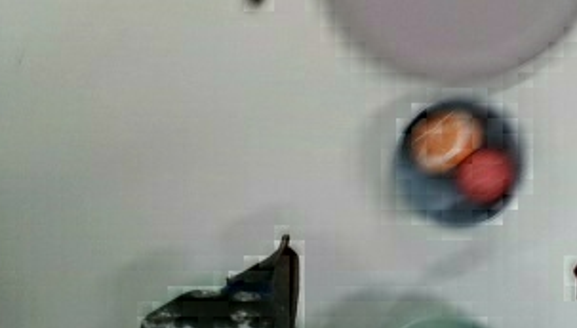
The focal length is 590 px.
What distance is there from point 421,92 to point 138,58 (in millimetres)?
240

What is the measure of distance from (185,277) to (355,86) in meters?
0.221

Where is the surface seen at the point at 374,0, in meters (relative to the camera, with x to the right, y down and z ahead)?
(0.072, -0.137, 0.488)

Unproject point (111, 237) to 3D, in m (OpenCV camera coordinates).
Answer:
(-0.152, 0.063, 0.518)

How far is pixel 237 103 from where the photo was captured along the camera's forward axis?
0.503m

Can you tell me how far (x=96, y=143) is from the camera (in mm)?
509

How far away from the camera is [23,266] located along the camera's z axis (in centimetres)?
52.3

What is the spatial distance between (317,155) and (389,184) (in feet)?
0.222

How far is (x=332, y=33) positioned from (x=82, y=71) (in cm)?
21.1

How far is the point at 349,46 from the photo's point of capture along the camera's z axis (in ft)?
1.615

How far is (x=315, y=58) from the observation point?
0.494 m

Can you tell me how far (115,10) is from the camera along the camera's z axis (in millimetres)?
490

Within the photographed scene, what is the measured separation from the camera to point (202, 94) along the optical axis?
503 mm

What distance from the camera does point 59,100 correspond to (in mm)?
504

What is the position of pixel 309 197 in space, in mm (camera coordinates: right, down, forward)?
(18, 29, 511)

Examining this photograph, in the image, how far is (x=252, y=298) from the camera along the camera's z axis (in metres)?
0.124

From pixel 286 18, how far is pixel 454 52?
14.4 centimetres

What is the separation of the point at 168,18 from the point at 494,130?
0.933 feet
